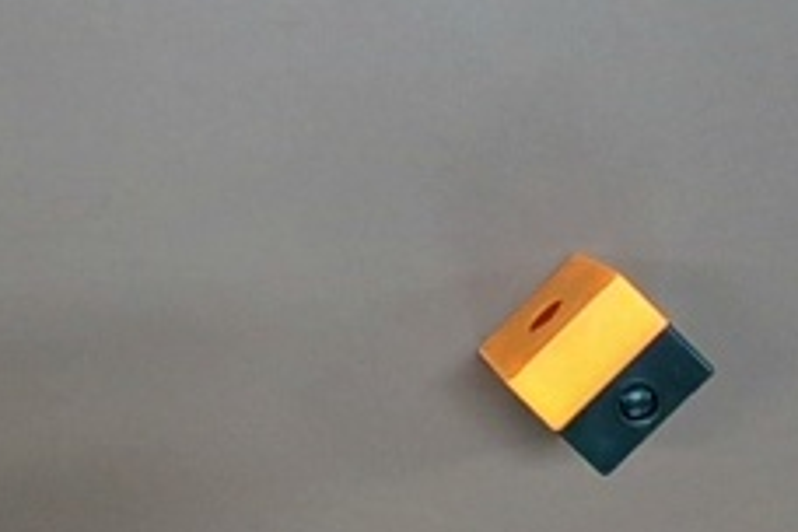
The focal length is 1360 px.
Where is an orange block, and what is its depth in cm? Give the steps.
Location: (565, 344)
Endpoints: (516, 393), (627, 282)
Size in pixels = √((627 − 516)² + (393 − 282)²) = 157 px
Actual size ≈ 7.1 cm
Depth = focal length × actual size / size in pixels = 1360 × 7.1 / 157 = 61.5 cm
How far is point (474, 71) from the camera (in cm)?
67.5
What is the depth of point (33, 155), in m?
0.68
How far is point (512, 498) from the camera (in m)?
0.70
